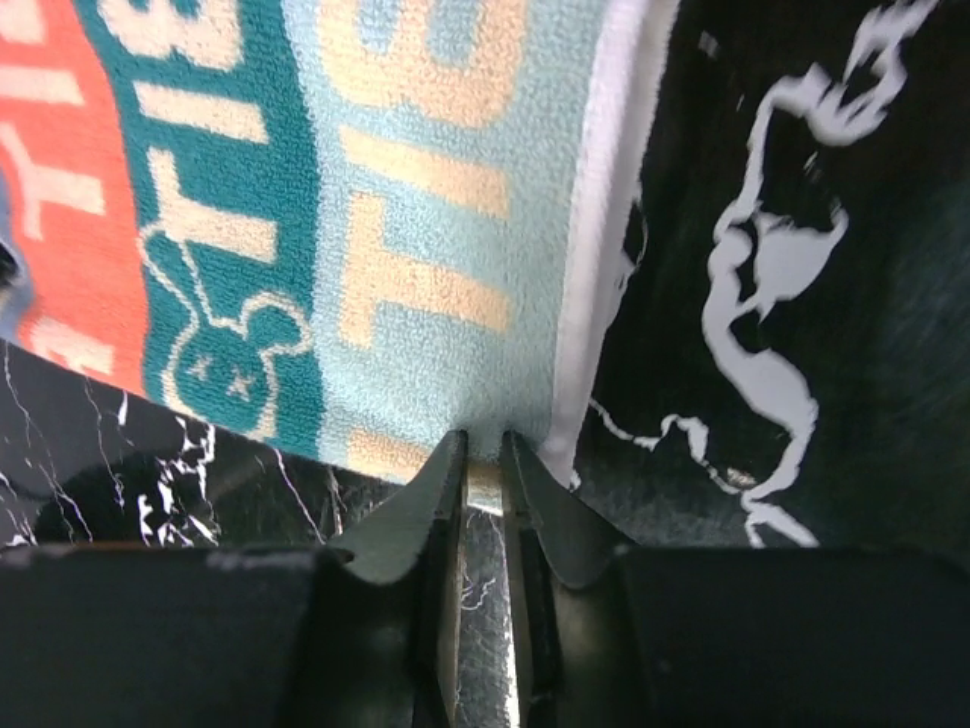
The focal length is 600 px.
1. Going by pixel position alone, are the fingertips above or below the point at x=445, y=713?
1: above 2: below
1
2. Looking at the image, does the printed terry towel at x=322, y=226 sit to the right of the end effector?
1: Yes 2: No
2
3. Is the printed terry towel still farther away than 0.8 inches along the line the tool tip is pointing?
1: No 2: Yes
2
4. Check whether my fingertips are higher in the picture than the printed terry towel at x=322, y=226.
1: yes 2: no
2
